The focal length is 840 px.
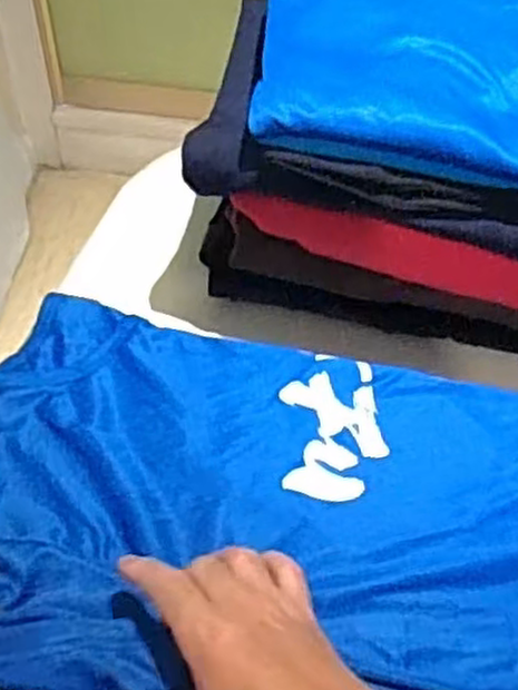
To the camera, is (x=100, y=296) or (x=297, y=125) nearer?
(x=297, y=125)

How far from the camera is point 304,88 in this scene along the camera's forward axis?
1.800ft

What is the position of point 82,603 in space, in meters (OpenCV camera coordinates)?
(-0.111, 0.164, 0.551)

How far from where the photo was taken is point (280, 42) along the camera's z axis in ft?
1.920

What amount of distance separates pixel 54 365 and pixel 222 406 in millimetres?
137

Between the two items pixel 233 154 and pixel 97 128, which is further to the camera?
pixel 97 128

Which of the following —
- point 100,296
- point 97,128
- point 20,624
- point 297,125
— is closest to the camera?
point 20,624

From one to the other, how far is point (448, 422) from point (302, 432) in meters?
0.115

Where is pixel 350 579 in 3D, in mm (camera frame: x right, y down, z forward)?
(63, 159, 580)

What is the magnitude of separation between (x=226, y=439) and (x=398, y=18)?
1.100 ft

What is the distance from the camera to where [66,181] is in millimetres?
1691

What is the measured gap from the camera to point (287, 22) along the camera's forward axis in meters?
0.596

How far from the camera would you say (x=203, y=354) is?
666mm

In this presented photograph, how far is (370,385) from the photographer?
0.665 metres

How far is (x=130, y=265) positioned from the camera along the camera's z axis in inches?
29.62

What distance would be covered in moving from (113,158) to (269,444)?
1178 millimetres

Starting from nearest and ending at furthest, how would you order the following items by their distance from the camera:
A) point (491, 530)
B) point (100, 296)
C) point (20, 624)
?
point (20, 624) < point (491, 530) < point (100, 296)

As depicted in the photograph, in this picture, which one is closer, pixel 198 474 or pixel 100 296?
pixel 198 474

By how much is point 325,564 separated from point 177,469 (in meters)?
0.125

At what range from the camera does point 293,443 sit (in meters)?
0.636

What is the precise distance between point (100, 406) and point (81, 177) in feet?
3.766

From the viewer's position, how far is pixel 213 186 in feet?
1.934

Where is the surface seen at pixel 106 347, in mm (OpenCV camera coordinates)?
(-120, 1, 674)
